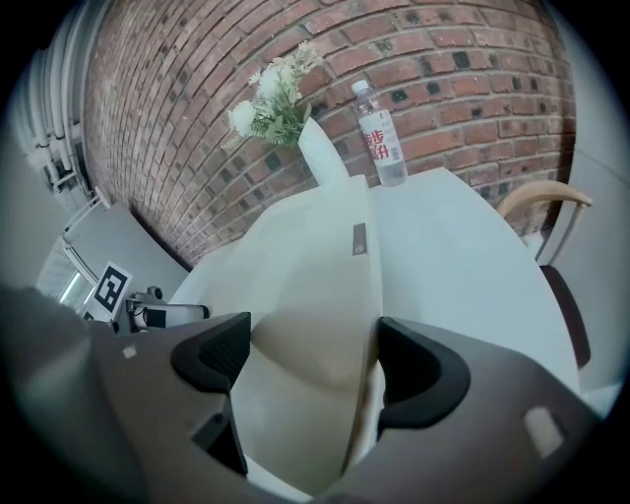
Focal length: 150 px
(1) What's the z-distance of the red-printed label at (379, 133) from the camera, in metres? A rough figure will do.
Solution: 0.23
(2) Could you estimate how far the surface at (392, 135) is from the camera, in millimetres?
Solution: 225
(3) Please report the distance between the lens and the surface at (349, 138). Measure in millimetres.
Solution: 294
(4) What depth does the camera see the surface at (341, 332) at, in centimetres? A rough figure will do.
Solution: 7
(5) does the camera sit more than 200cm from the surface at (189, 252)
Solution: no
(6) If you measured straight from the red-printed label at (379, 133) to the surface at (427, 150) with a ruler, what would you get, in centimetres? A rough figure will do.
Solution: 15
